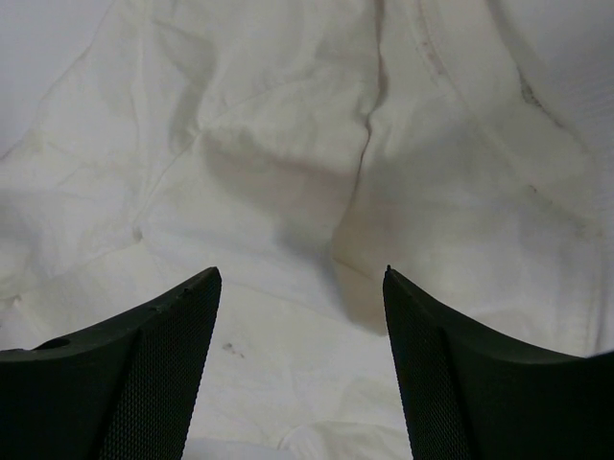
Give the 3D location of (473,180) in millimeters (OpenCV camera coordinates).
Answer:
(70, -21, 166)

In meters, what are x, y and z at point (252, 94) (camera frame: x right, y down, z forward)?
(-0.034, -0.071, 0.201)

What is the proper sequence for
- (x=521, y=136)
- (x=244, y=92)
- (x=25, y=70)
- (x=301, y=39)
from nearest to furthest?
1. (x=521, y=136)
2. (x=301, y=39)
3. (x=244, y=92)
4. (x=25, y=70)

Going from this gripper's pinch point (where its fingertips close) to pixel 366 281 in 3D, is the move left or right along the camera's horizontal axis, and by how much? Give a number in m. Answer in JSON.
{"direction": "right", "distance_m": 0.035}

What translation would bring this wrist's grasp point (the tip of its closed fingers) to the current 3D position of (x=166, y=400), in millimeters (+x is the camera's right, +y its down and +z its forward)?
(-32, 25, -54)

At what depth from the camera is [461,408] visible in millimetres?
68

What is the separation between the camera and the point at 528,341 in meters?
0.184

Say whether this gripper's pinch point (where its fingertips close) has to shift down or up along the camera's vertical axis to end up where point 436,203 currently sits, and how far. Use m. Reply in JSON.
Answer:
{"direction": "up", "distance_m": 0.030}

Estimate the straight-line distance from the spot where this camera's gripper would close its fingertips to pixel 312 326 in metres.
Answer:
0.114

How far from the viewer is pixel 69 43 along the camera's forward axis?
0.253m

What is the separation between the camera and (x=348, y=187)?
0.647 feet

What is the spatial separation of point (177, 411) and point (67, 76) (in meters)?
0.270

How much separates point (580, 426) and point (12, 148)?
0.452m

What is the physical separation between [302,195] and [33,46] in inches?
9.46

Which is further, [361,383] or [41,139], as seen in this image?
[41,139]

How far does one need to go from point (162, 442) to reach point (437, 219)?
0.470ft

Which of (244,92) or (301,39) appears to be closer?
(301,39)

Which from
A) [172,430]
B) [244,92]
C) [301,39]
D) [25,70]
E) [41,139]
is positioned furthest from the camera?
[41,139]

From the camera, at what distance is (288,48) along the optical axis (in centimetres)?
18.1

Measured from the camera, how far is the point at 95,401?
0.215 ft

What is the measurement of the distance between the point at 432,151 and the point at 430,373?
110 millimetres

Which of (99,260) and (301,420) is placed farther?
(99,260)

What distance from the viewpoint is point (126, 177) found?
28.4 centimetres

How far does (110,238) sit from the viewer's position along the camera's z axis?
33.1 centimetres

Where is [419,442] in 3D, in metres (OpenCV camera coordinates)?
(0.027, 0.055, 0.096)

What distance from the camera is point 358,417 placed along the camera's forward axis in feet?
0.882

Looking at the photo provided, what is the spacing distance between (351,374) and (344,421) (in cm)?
5.1
